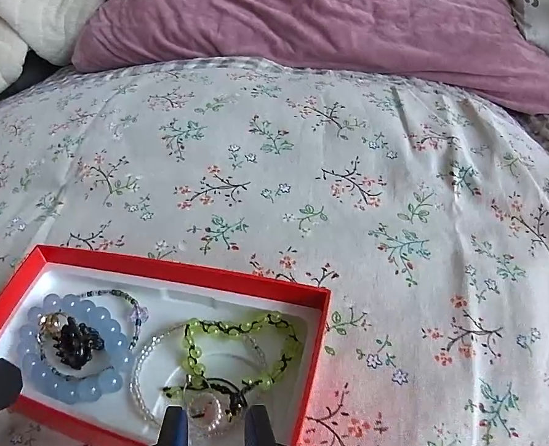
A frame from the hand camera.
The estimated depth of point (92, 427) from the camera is 0.12 m.
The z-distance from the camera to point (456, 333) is 0.21 m.
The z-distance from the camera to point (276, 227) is 0.27 m.
